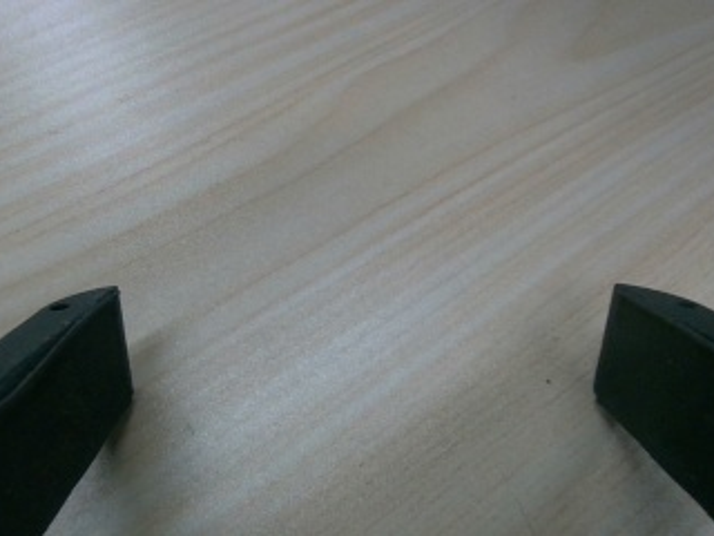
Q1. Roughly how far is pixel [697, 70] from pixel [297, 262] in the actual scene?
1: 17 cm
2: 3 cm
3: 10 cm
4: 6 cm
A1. 1

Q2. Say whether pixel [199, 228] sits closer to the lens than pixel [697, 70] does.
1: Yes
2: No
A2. 1

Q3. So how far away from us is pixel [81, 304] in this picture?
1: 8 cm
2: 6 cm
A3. 1

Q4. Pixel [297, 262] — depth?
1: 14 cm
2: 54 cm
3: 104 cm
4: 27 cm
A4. 1

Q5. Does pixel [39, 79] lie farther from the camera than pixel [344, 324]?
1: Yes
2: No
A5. 1

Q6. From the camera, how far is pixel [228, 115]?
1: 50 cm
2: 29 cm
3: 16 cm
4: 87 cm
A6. 3

